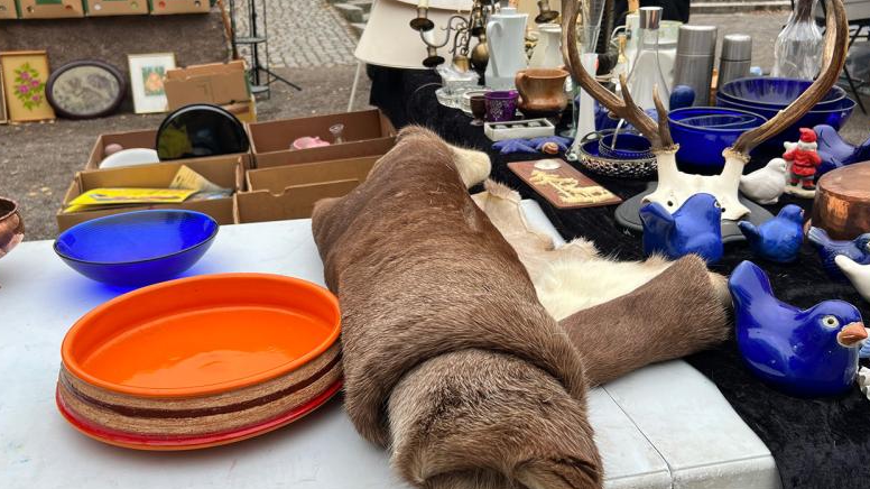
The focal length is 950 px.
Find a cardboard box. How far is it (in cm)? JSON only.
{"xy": [159, 178], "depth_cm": 207.9}
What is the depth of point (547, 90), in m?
1.987
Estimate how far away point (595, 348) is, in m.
1.071
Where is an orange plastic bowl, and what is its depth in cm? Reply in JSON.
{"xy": [203, 337], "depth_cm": 113.6}
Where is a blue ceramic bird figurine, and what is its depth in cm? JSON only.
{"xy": [795, 338], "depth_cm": 102.7}
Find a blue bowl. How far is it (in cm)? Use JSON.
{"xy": [137, 246], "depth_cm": 138.3}
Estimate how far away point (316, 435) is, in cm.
101.9
